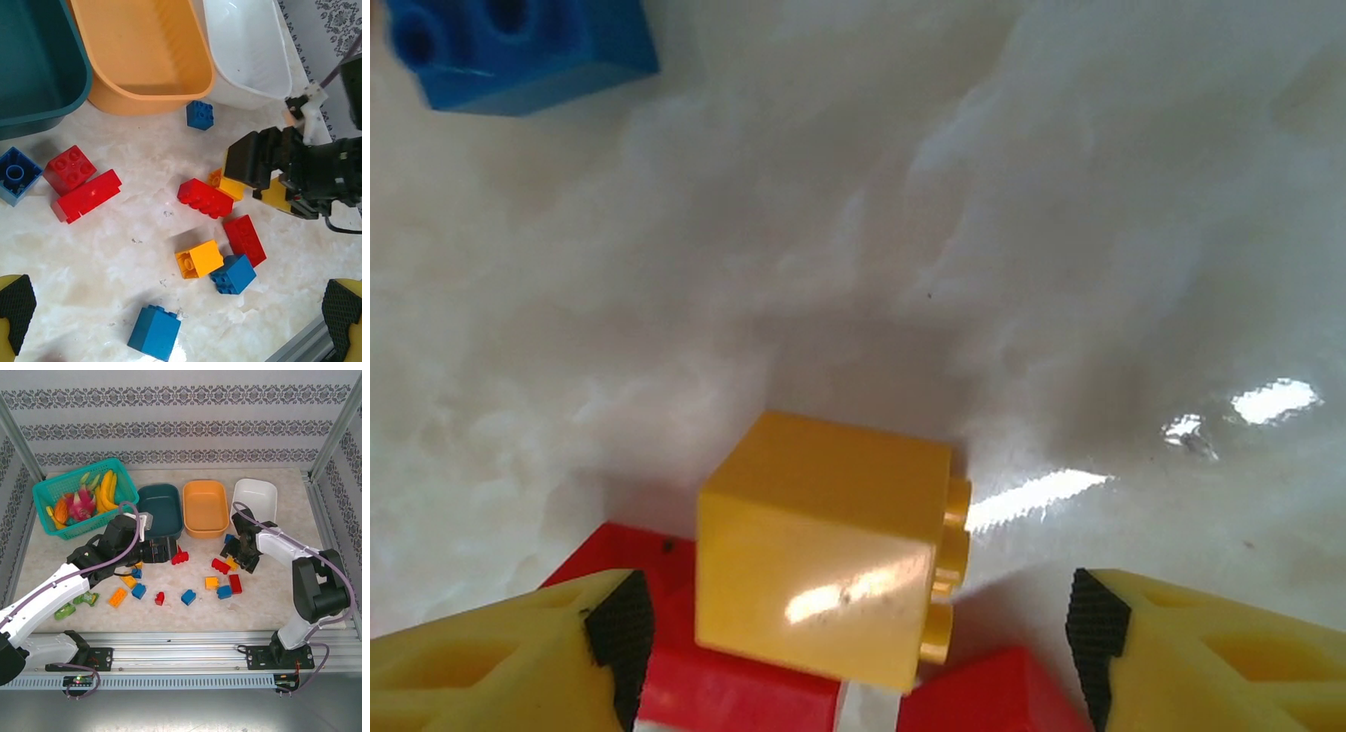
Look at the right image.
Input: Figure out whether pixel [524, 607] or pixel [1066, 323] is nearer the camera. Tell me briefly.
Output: Looks like pixel [524, 607].
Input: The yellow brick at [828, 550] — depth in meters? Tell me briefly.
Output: 0.093 m.
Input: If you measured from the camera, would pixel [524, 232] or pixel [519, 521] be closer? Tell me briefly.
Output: pixel [524, 232]
